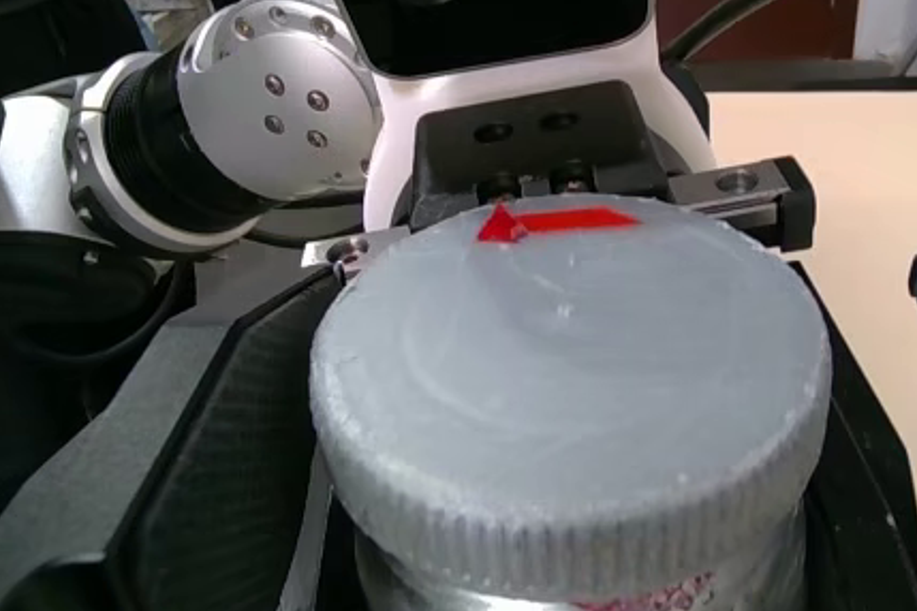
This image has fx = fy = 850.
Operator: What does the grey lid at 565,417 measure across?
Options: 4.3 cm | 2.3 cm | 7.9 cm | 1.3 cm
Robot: 4.3 cm
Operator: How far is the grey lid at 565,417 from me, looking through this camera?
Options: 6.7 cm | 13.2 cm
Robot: 6.7 cm
